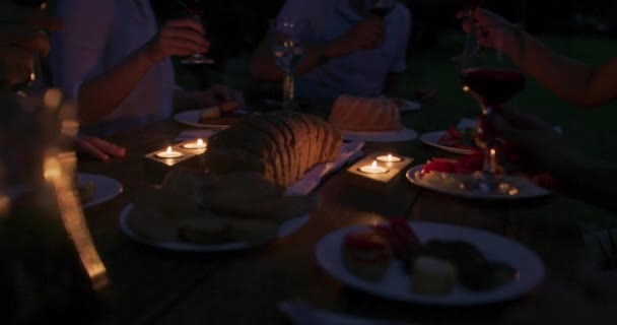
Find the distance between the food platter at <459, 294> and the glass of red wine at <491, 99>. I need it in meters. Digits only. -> 0.430
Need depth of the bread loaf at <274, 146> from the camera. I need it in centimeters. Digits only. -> 132.2
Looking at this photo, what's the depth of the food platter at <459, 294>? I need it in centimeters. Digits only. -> 98.5
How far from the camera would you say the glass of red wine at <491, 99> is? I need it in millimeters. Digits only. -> 1327
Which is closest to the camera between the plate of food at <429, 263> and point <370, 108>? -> plate of food at <429, 263>
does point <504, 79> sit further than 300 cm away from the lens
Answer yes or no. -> no
